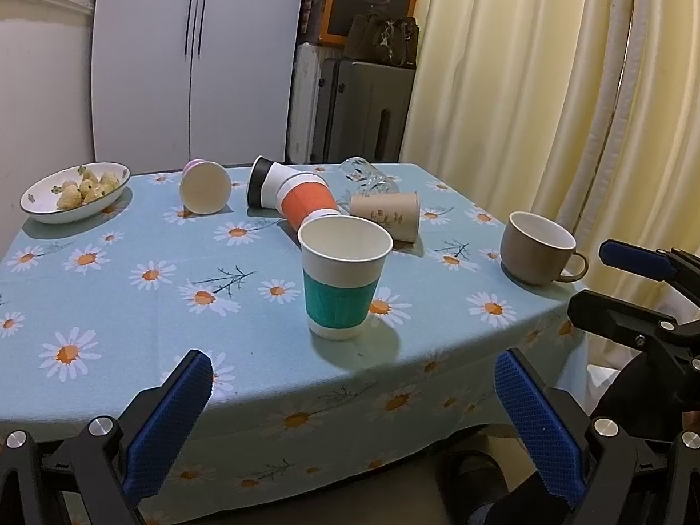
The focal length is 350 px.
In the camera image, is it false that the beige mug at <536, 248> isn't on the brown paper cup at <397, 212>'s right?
Yes
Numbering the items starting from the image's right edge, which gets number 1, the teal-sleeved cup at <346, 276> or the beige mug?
The beige mug
